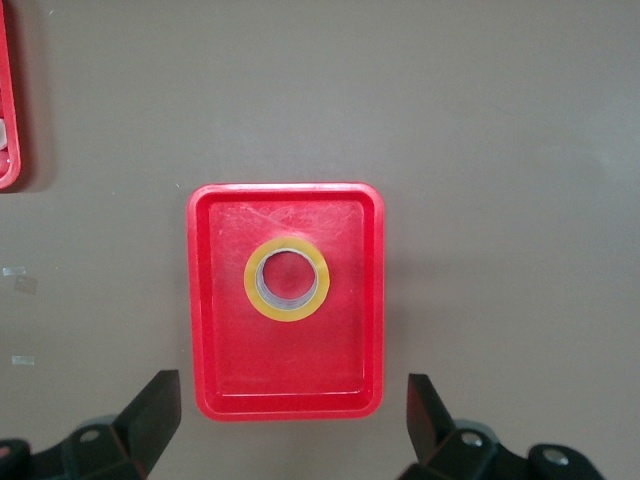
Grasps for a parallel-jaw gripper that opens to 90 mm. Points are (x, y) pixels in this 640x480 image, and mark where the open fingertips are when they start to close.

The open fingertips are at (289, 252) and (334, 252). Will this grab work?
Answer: No

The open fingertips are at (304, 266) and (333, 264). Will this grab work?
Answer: Yes

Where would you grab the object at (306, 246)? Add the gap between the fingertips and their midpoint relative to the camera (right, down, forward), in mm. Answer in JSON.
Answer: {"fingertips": [[304, 281], [333, 291]], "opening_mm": 43, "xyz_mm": [-5, 62, 539]}

